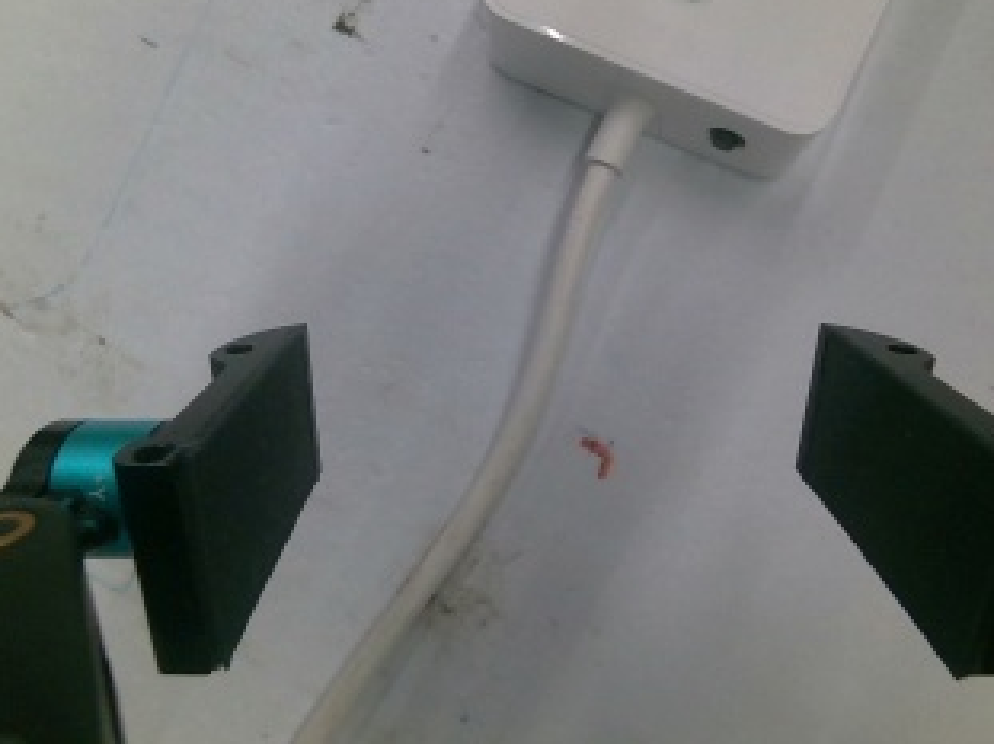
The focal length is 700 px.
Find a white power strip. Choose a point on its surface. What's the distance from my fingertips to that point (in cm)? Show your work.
Where the fingertips would meet: at (560, 373), depth ≈ 11.2 cm
White power strip: at (736, 49), depth ≈ 15.3 cm
Ahead = object depth - fingertip depth = 15.3 - 11.2 = 4.1 cm
Right of the fingertips ≈ 4.3 cm
Down from the fingertips ≈ -7.1 cm
Straight-line distance = √(ahead² + right² + down²) = √(4.1² + 4.3² + (-7.1)²) = 9.3 cm
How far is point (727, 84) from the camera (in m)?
0.153
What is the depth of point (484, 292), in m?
0.184
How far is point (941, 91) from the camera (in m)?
0.177
